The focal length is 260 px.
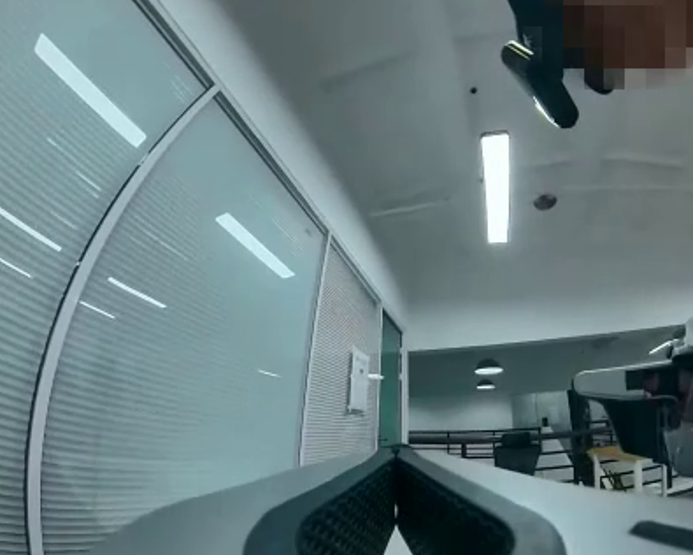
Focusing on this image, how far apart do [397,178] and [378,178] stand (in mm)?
217

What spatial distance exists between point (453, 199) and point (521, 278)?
5.210 feet

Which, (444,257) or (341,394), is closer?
(341,394)

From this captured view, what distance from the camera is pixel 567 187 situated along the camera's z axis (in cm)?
259.1

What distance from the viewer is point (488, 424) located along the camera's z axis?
5.770 metres

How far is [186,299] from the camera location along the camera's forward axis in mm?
872

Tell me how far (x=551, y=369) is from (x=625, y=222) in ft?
15.434

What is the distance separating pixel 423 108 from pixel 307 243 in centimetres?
176.5

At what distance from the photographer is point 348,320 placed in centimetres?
200.3

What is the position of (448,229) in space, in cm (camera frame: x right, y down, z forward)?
(137.9, -70.2, 351.3)

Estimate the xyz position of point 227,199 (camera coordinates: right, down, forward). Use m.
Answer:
(-0.503, -0.335, 1.112)

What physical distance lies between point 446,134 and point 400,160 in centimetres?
54.1

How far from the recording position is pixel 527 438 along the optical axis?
2.036m

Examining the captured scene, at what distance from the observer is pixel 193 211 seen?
95.2 centimetres

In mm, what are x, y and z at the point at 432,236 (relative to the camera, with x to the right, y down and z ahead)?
(1195, -611, 3650)

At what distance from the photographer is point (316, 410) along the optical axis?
1408 millimetres

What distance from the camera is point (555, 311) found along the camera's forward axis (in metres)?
2.891

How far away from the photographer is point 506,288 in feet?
11.119

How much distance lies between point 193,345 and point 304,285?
76.0 centimetres

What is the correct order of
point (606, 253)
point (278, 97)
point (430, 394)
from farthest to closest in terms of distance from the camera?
point (430, 394) → point (606, 253) → point (278, 97)

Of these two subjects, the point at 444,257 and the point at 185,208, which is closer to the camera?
the point at 185,208

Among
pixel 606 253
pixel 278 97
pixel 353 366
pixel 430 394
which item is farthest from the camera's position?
pixel 430 394
